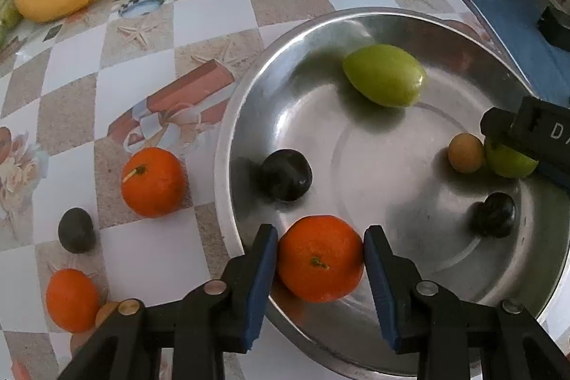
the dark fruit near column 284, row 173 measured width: 3 cm
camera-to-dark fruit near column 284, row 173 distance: 14 cm
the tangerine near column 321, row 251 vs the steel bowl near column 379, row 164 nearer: the tangerine
